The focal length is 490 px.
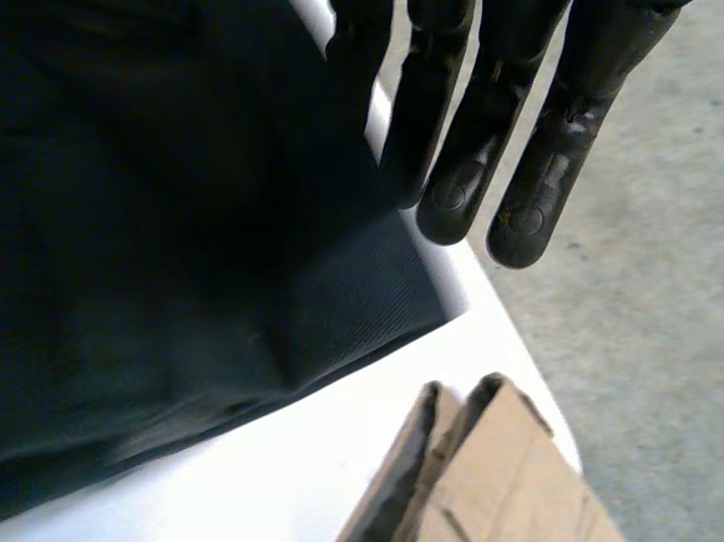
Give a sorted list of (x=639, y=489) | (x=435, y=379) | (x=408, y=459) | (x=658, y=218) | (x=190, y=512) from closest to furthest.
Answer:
(x=190, y=512), (x=408, y=459), (x=435, y=379), (x=658, y=218), (x=639, y=489)

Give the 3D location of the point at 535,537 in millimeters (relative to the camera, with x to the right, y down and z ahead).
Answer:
(91, 141, 260)

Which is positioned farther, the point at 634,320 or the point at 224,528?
the point at 634,320

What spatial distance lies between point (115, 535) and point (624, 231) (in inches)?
21.25

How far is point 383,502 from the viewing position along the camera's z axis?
249 mm

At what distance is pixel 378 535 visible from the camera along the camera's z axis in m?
0.233

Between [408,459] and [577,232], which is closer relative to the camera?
[408,459]

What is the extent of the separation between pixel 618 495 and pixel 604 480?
25mm

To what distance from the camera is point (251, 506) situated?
19.4 centimetres

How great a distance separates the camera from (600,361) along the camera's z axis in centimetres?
58.0

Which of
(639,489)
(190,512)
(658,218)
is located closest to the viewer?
(190,512)

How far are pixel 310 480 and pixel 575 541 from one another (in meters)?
0.175

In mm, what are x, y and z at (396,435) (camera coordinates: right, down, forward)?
(21, 97, 293)

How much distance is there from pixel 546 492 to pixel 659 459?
0.395 meters

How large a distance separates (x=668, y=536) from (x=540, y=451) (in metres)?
0.456

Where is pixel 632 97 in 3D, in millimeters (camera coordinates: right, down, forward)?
(278, -178, 495)

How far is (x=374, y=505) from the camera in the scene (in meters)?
0.246

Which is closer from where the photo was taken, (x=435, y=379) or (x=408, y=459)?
(x=408, y=459)

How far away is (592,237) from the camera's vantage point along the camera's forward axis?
546 millimetres

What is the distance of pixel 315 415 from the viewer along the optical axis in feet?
0.805

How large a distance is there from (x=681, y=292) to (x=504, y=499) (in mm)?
396

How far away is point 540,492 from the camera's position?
0.281 meters

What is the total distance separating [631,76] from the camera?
1.611 feet
